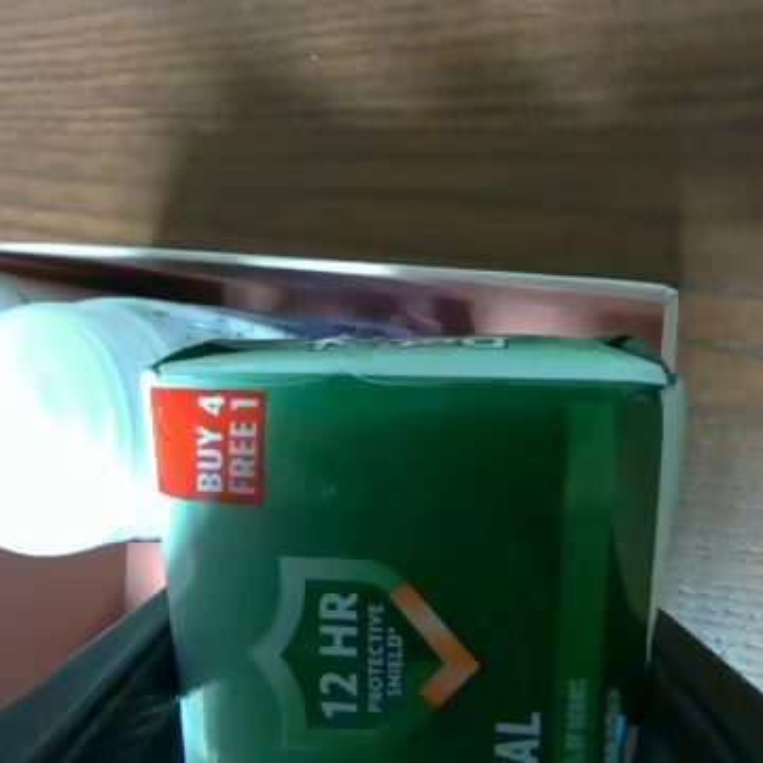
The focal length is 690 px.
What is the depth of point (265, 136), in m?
0.24
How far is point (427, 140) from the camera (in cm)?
21.4
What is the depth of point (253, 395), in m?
0.07
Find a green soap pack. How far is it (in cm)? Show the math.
Position in the image: (418, 484)
Edge pixels: (166, 549), (664, 549)
Apparent size = 664 - 166 = 498 px
True size ≈ 5.1 cm
Depth = focal length × true size / apparent size = 690 × 5.1 / 498 = 7.1 cm
